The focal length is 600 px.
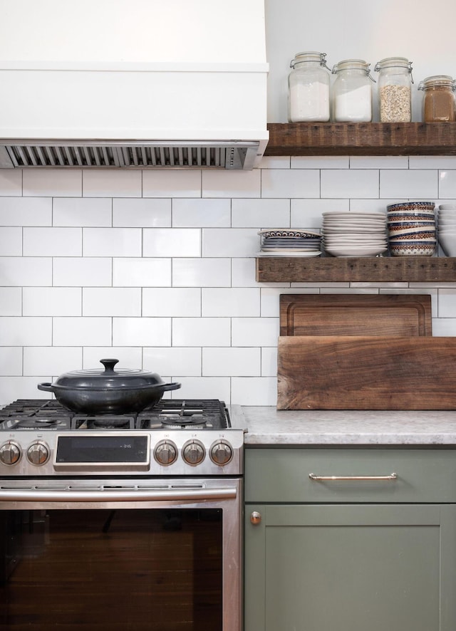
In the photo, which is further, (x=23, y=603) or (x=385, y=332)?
(x=385, y=332)

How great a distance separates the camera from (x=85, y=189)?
244 cm

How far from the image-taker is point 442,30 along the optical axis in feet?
8.13

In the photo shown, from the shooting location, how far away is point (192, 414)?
6.77 feet

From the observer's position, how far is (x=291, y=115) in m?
2.32

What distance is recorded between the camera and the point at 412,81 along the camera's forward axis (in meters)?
2.47

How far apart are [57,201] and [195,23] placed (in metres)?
0.88

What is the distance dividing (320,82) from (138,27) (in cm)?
71

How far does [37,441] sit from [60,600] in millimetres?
474

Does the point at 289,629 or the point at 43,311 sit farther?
the point at 43,311

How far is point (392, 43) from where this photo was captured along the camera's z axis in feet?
8.11

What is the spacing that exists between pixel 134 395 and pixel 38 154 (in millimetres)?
989

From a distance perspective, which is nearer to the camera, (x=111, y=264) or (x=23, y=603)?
(x=23, y=603)

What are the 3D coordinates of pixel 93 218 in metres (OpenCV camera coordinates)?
(-0.54, -0.39, 2.44)

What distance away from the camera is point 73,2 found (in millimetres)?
2012

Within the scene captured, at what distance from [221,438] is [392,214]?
1148mm

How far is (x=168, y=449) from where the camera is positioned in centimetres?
177

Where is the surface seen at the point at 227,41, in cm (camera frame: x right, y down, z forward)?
(0, -92, 201)

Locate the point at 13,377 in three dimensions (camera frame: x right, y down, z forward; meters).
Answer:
(-0.86, 0.25, 2.43)

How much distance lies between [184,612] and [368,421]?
0.85 m

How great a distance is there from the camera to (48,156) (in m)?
2.27
